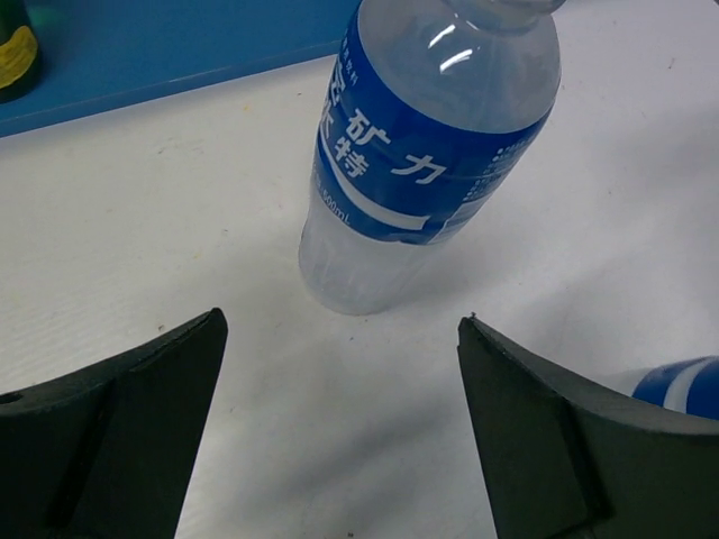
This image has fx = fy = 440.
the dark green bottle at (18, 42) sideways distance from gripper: left 17 centimeters
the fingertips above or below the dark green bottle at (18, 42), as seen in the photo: below
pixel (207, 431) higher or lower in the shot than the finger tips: lower
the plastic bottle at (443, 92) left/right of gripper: right
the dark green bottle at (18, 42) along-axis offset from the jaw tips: 15 centimeters
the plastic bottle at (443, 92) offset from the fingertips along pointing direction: 2 centimeters
